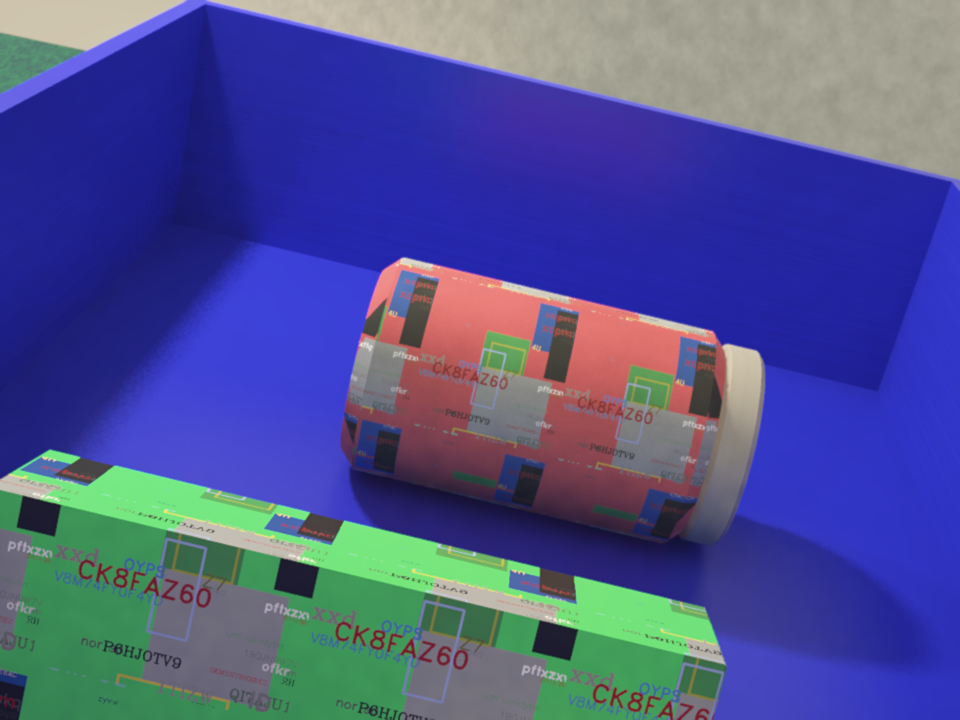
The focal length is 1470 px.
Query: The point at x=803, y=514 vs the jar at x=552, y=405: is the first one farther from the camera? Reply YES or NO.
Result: YES.
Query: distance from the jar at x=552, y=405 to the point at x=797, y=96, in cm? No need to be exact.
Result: 390cm.
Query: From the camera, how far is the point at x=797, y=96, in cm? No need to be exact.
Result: 424cm.
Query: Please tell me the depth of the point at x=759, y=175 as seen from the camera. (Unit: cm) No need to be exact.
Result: 74cm.
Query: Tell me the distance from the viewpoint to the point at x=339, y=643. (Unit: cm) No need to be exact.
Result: 33cm.
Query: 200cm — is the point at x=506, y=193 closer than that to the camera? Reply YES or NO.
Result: YES.
